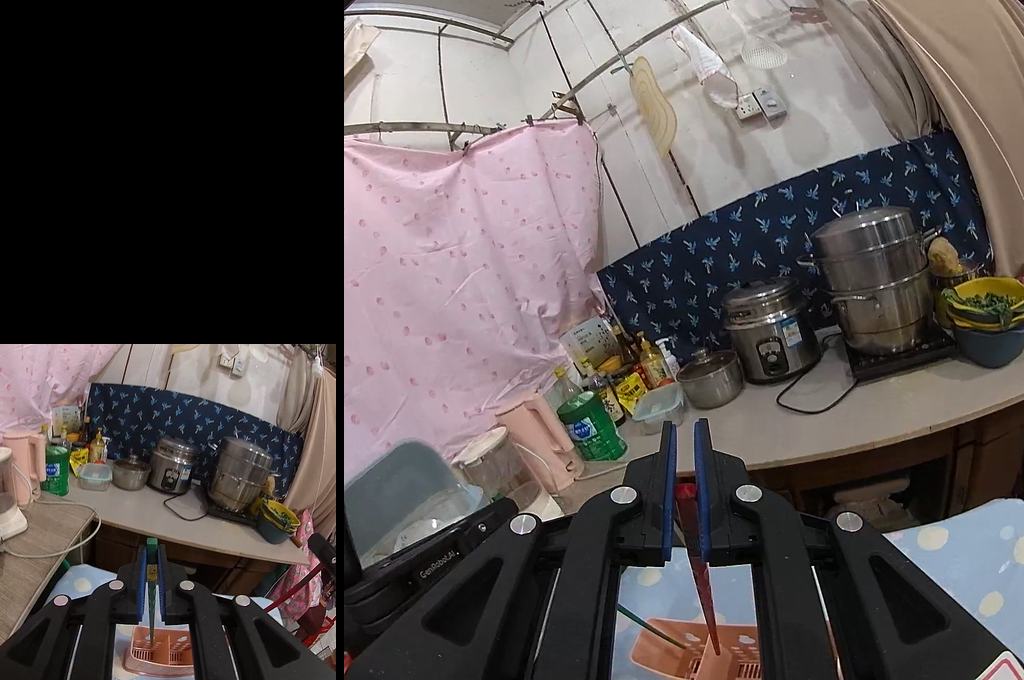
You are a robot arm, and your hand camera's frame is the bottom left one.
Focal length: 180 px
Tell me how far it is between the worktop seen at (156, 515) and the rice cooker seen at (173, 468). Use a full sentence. A straight line from the worktop seen at (156, 515) to the rice cooker seen at (173, 468) would be 25.0cm long.
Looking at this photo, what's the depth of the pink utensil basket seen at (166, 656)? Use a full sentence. Looking through the camera, the pink utensil basket seen at (166, 656) is about 23.4cm away.
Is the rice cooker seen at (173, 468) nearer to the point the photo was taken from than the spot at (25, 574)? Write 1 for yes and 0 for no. 0
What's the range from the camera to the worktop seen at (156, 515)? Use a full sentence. Seen from the camera, the worktop seen at (156, 515) lies at a depth of 72.2cm.
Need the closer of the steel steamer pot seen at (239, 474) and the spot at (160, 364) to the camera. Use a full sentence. Looking at the steel steamer pot seen at (239, 474) and the spot at (160, 364), the camera sits closer to the steel steamer pot seen at (239, 474).
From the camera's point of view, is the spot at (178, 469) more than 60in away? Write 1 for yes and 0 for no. 0
